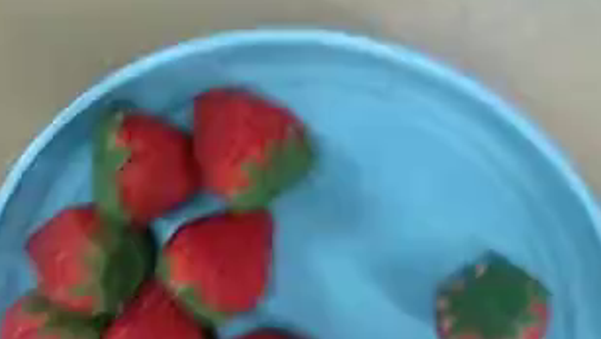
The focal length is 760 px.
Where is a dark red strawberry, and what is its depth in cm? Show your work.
Location: (214, 261)
Endpoints: (157, 267), (269, 267)
Size in pixels = 269 - 157 = 112 px
True size: about 3.1 cm
Distance = focal length * true size / size in pixels = 760 * 3.1 / 112 = 21.0 cm
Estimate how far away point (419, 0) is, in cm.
21.6
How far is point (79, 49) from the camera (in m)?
0.226
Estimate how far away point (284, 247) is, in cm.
23.5
